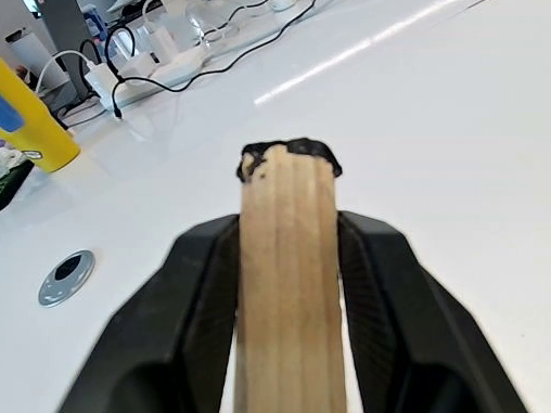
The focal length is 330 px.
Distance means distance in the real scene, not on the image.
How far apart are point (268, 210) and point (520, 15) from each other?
37.2cm

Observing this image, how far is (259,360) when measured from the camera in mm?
81

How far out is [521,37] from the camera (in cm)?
28.9

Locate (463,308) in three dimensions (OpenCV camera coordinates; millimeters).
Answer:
(35, 19, 61)

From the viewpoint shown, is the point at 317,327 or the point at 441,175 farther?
the point at 441,175

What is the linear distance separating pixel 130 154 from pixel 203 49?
1.023 feet

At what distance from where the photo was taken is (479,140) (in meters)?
0.23

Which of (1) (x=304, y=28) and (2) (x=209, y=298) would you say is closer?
(2) (x=209, y=298)

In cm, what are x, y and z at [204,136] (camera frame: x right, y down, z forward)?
(-8.9, -8.9, 41.7)

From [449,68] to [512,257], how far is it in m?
0.21

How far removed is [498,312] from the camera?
0.15 m

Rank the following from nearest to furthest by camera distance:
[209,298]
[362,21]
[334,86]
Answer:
[209,298]
[334,86]
[362,21]

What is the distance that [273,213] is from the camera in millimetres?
91

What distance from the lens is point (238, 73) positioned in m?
0.54

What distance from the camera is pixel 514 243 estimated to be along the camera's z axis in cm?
16.9

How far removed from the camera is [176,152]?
0.42 metres

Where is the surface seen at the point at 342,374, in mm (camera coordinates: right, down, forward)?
(17, 42, 81)

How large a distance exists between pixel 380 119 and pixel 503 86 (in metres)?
0.09

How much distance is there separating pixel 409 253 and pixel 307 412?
45 mm

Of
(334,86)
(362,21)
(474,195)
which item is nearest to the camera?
(474,195)

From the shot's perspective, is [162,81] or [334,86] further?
[162,81]

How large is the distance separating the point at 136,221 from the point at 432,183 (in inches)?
10.73

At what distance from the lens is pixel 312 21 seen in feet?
1.86
